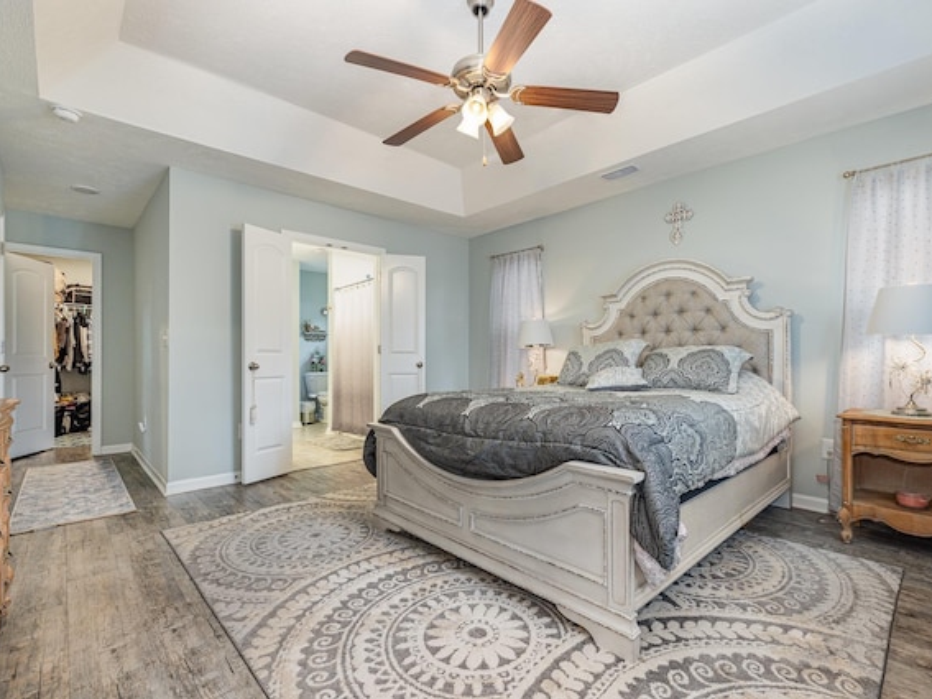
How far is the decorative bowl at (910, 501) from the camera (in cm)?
246.7
